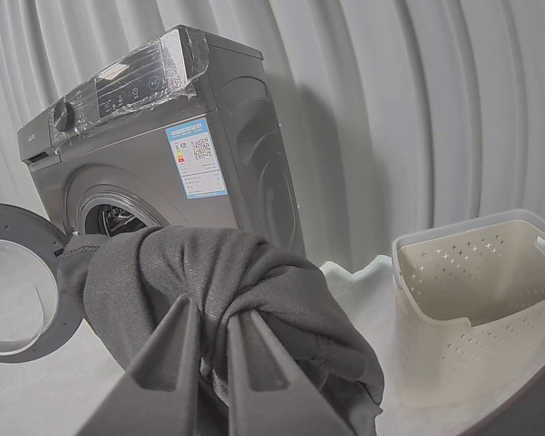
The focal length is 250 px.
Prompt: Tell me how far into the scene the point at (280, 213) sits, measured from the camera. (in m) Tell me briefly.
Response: The point at (280, 213) sits 0.553 meters from the camera.

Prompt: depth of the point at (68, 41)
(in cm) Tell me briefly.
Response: From the viewpoint of this photo, the point at (68, 41) is 68.8 centimeters away.

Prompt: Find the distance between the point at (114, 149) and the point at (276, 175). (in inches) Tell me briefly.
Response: The Euclidean distance from the point at (114, 149) to the point at (276, 175) measures 13.4 inches.

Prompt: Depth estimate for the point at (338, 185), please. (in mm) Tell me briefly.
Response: The distance between the lens and the point at (338, 185) is 858 millimeters.

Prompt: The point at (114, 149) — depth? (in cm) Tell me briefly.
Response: The camera sees the point at (114, 149) at a depth of 34.7 centimeters.

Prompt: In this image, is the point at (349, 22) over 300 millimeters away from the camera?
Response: Yep.

